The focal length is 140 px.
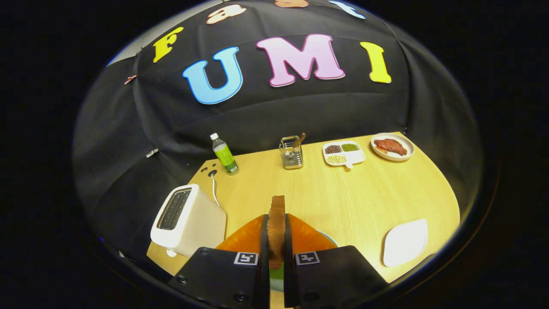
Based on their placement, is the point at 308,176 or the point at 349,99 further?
the point at 349,99

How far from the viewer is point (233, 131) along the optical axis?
68.2 cm

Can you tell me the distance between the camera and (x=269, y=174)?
530mm

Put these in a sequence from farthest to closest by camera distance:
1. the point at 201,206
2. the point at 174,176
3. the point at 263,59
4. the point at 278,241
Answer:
the point at 174,176 > the point at 263,59 > the point at 201,206 > the point at 278,241

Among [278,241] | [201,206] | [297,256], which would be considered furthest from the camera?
[201,206]

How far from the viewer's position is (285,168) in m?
0.528

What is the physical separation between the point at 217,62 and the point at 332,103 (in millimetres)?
576

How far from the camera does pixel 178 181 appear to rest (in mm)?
855

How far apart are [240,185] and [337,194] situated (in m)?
0.347

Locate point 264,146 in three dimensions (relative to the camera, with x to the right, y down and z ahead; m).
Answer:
(-0.071, -0.083, 0.722)

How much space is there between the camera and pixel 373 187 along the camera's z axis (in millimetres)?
339

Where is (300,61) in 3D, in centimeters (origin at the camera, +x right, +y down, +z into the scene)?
(8.9, -47.0, 43.8)

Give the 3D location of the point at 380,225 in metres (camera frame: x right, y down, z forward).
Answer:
(0.246, 0.180, 0.234)

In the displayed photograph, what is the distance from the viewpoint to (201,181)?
61.0cm

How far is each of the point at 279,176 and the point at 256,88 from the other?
17.18 inches

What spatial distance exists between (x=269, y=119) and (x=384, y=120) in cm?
60.9

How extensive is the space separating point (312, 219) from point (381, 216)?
186mm

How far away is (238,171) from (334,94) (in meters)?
0.579

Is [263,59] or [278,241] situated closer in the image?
[278,241]

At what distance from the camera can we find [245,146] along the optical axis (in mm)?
732

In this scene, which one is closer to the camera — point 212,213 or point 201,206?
point 201,206

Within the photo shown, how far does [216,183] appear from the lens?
1.837ft

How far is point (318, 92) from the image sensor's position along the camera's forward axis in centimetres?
52.5
